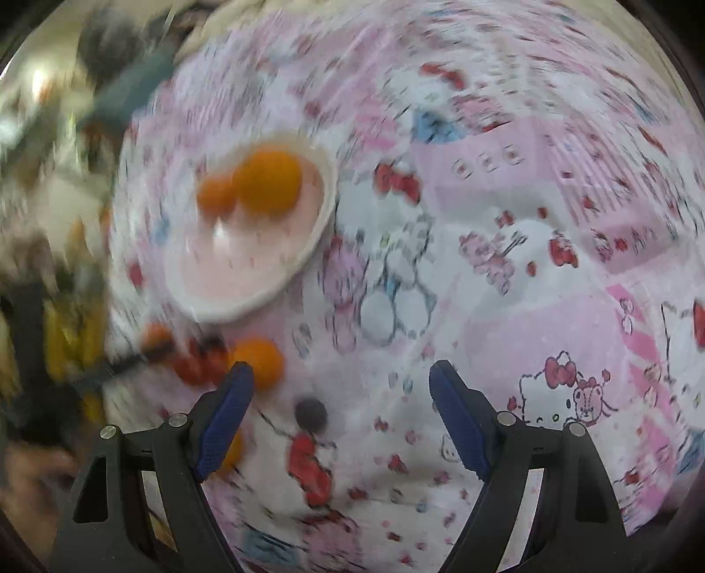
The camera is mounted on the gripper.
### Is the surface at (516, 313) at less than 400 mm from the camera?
yep

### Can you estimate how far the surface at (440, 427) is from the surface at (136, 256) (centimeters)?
approximately 38 cm

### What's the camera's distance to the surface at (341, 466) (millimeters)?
approximately 140 mm

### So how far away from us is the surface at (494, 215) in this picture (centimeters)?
approximately 17 cm

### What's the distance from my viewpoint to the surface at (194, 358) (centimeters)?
approximately 20 cm

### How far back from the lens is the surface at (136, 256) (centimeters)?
approximately 28 cm

